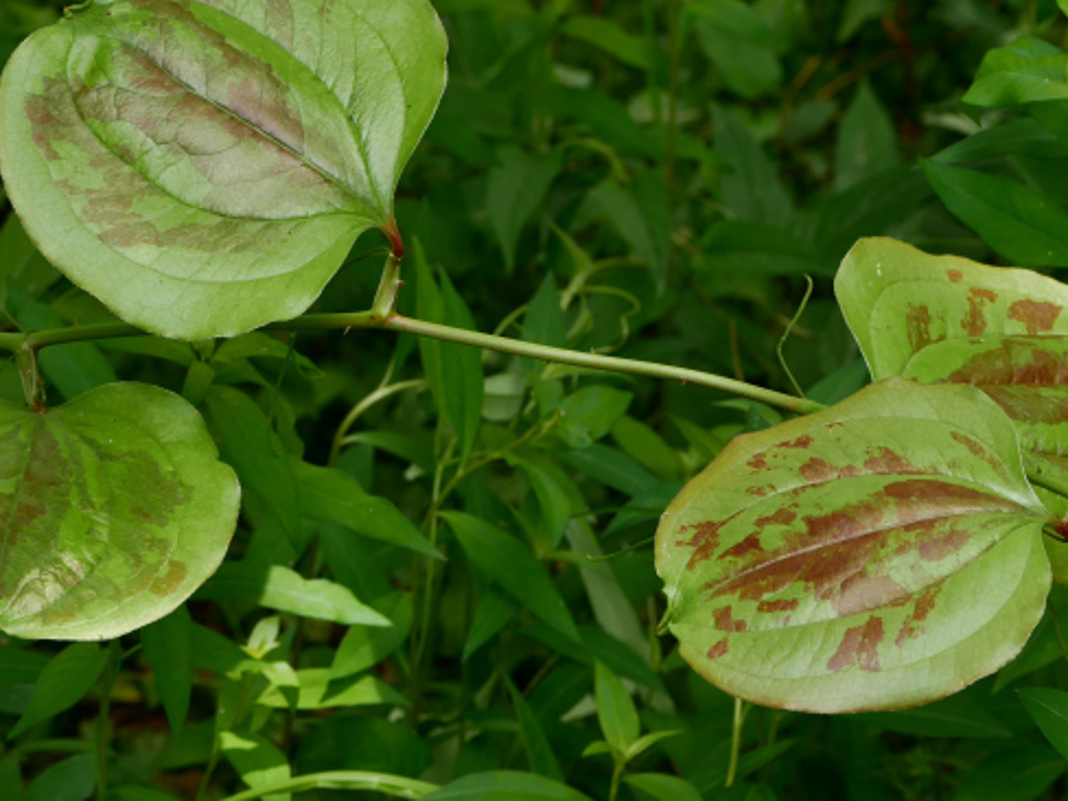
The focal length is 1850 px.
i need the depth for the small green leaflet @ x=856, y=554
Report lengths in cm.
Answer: 35.2 cm.
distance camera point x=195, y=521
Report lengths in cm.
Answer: 36.6 cm.
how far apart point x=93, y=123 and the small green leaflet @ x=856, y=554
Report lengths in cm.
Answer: 17.1 cm.
